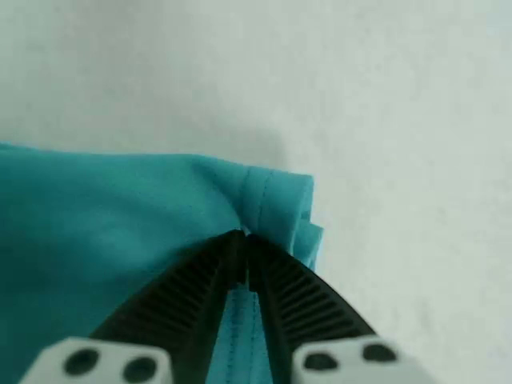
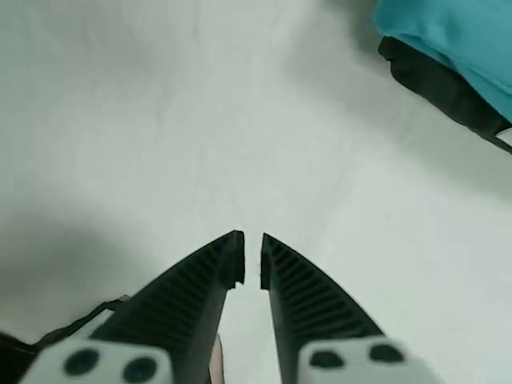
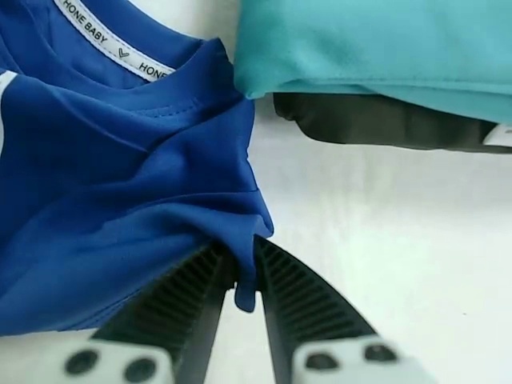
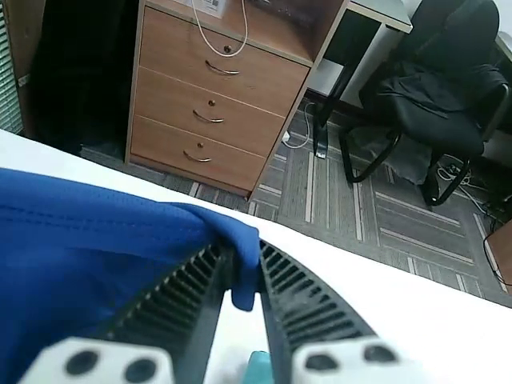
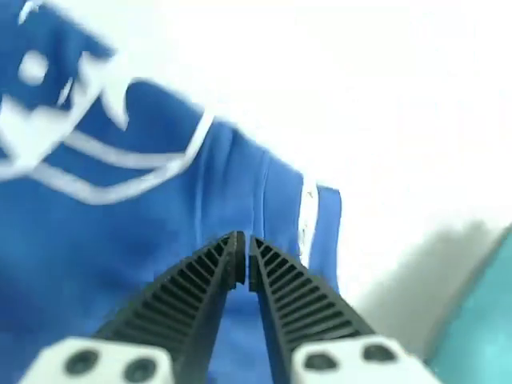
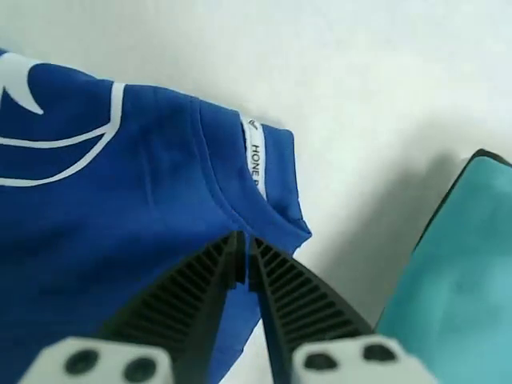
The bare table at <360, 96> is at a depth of 7.0 inches.
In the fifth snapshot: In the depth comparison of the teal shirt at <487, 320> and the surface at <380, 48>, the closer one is the teal shirt at <487, 320>.
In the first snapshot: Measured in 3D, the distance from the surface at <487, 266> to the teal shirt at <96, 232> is 5.7 inches.
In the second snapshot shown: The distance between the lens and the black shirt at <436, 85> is 7.6 inches.
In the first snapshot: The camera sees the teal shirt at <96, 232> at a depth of 5.2 inches.
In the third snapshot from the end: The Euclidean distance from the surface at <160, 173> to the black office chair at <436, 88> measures 45.7 inches.
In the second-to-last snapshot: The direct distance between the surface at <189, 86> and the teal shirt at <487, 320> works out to 6.7 inches.
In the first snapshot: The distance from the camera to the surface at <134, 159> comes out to 5.2 inches.
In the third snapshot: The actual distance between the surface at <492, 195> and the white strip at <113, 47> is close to 7.7 inches.
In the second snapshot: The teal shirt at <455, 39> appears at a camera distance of 6.4 inches.
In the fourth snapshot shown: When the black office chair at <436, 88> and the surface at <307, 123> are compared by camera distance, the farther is the surface at <307, 123>.
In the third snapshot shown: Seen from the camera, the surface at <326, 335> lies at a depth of 3.3 inches.
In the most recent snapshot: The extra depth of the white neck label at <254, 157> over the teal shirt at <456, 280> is 0.9 inches.
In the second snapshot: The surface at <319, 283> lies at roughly 4.1 inches from the camera.
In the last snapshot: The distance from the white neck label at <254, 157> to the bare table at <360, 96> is 2.4 inches.
